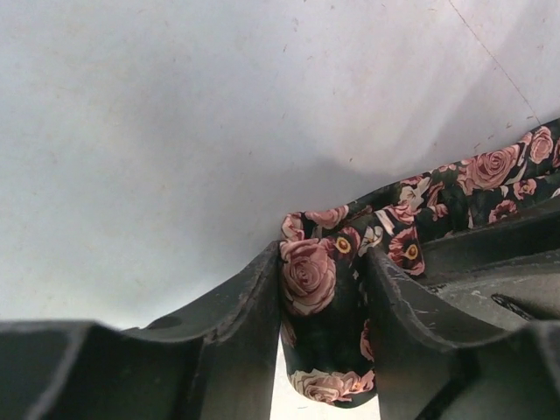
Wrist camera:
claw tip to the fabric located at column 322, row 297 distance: 27 millimeters.
